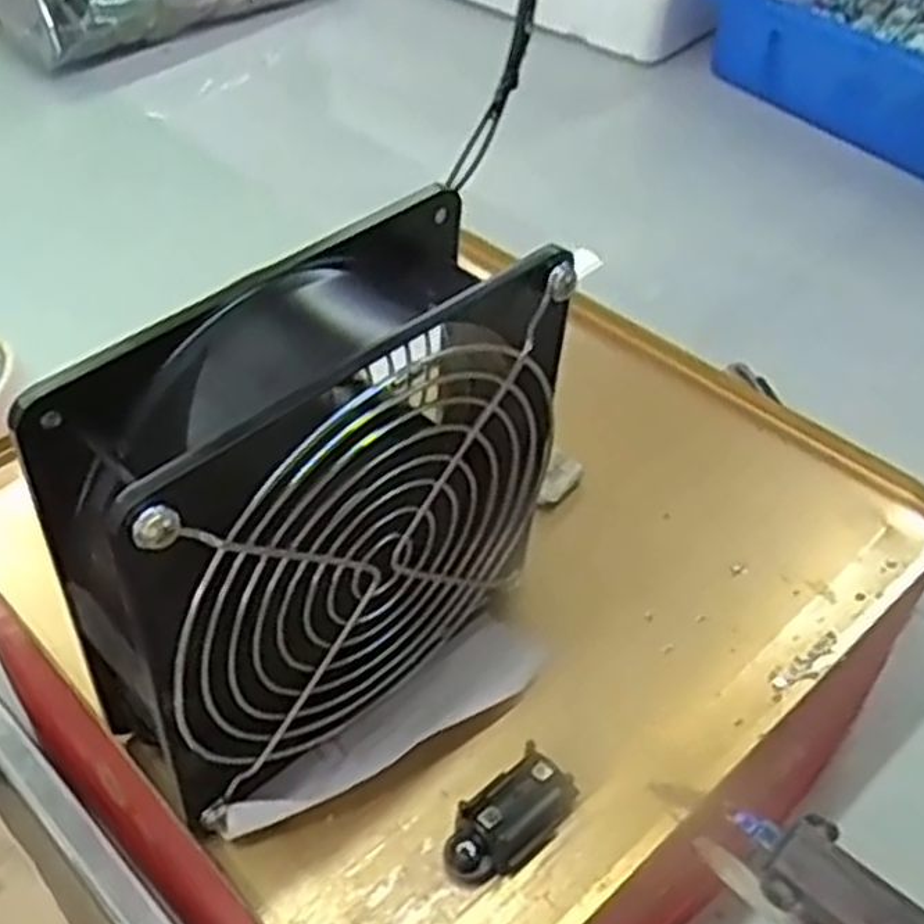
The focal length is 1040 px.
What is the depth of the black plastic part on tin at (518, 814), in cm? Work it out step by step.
Opposite edges: (450, 878), (570, 774)
Actual size ≈ 3.8 cm
Apparent size = √((570 - 450)² + (878 - 774)²) = 159 px
Depth = focal length · actual size / apparent size = 1040 · 3.8 / 159 = 24.9 cm
